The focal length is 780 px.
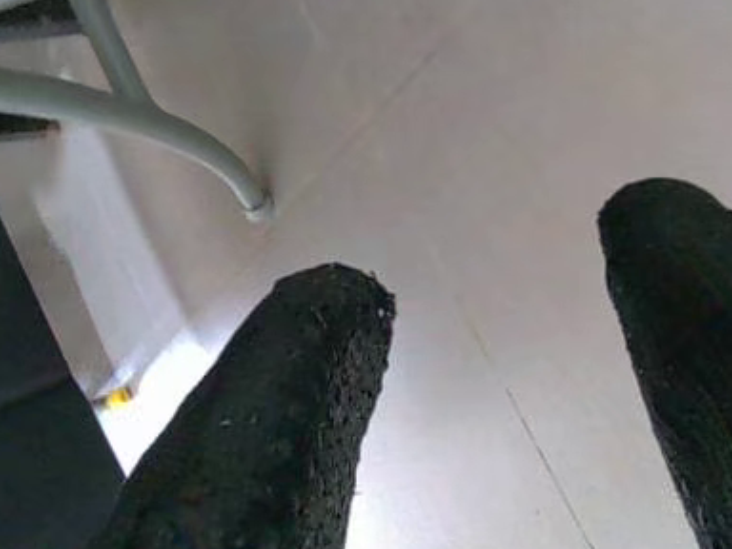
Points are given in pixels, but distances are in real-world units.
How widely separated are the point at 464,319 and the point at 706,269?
473mm

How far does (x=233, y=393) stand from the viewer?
2.71 inches

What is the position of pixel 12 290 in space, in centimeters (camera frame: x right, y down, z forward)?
(-35.6, 1.5, 83.5)

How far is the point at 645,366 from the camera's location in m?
0.084

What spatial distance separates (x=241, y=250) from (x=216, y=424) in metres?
0.731

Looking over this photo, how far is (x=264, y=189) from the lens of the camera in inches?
28.07

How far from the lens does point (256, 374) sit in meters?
0.071

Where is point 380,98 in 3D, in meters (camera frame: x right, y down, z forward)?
(0.010, -0.126, 0.549)

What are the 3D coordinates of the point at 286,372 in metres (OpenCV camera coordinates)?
(-0.007, 0.009, 0.072)

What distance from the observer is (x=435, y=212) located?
1.753 ft

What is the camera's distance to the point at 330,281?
0.296ft

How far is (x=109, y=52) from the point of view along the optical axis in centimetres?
60.3

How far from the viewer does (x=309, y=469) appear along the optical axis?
6.8 cm

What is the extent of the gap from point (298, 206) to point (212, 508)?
0.628 m

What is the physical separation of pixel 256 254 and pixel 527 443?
0.345 meters

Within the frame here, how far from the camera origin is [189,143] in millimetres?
599
